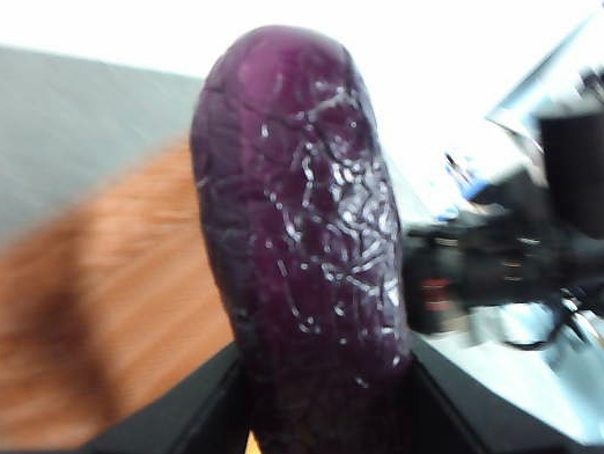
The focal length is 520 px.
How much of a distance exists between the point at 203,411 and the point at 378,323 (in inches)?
1.35

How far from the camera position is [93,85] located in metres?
0.672

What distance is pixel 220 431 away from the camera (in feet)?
0.273

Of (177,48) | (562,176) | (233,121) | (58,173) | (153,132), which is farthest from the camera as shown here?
(177,48)

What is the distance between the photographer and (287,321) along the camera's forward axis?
0.309 ft

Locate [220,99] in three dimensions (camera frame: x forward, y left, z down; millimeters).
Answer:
(91, 14, -22)

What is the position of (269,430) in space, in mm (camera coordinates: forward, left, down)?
(103, 6, 40)

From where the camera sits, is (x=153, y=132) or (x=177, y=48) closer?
(x=153, y=132)

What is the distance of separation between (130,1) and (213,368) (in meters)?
0.673

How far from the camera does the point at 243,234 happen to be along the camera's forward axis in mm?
92

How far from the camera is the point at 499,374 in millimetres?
827

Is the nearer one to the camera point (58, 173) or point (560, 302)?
point (560, 302)

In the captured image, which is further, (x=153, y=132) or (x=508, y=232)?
(x=153, y=132)

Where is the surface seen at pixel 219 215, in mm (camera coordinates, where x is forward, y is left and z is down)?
(94, 15, -2)

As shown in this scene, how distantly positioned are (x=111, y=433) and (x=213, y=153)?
4.7 cm

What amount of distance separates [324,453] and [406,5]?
942 millimetres

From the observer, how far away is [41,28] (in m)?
0.641

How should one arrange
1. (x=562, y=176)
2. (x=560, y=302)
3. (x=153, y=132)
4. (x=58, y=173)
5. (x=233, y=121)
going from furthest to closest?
(x=153, y=132) → (x=58, y=173) → (x=560, y=302) → (x=562, y=176) → (x=233, y=121)

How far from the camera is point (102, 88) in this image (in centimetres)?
68.0

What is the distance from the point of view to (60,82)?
641 mm

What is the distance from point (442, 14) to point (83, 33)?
639 millimetres

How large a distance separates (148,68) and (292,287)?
2.446ft

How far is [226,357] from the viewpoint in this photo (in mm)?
110
